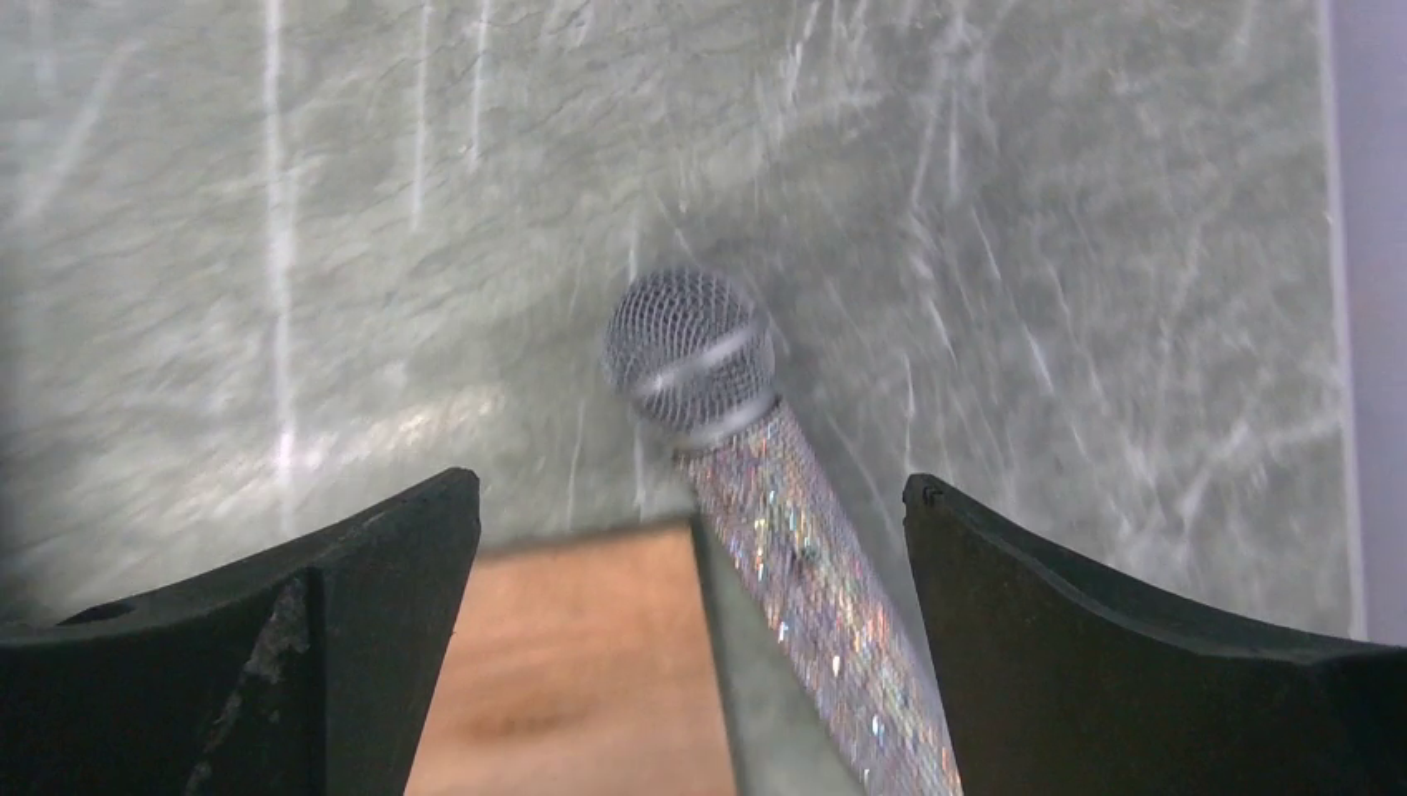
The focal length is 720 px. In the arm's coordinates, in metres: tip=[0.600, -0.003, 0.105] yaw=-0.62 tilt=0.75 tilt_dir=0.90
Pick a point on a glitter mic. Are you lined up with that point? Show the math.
Glitter mic: pixel (780, 498)
Where the gripper would land, going straight down: (686, 435)
Error right in the picture ≈ 0.028 m
Error up in the picture ≈ -0.020 m
Picture right, in the arm's axes = (cos(yaw), sin(yaw)) = (cos(-0.62), sin(-0.62)) = (0.814, -0.581)
Picture up, in the arm's axes = (-sin(yaw), cos(yaw)) = (0.581, 0.814)
Move = error right · picture right + error up · picture up = 0.028 · (0.814, -0.581) + (-0.020) · (0.581, 0.814) = (0.011, -0.033) m
Target = tip + move = (0.600, -0.003) + (0.011, -0.033) = (0.611, -0.036) m
Distance to move = √(0.011² + (-0.033)²) = 0.035 m
Lined up (within 0.02 m)? 0.035 ≥ 0.02, so no
